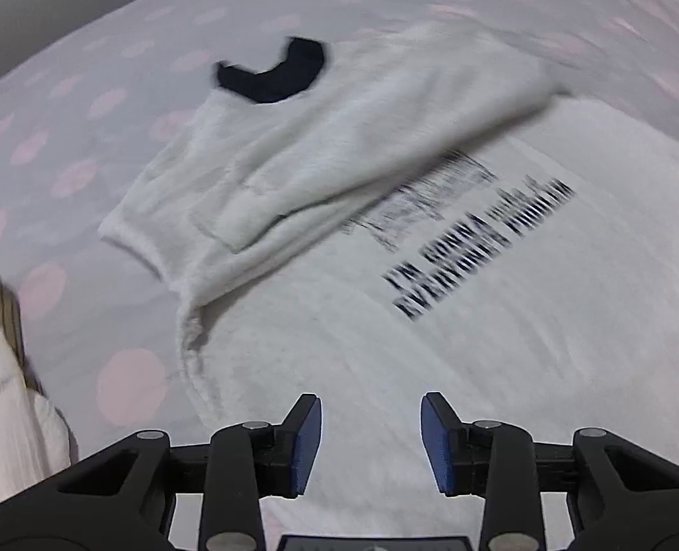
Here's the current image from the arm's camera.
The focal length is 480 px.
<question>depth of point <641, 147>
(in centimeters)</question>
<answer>40.2</answer>
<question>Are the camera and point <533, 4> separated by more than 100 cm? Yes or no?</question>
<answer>no</answer>
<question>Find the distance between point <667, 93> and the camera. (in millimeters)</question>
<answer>457</answer>
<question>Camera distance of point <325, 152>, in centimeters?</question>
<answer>42.5</answer>
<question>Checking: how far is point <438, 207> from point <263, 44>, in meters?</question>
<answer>0.419</answer>
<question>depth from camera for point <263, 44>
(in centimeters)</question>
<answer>63.3</answer>
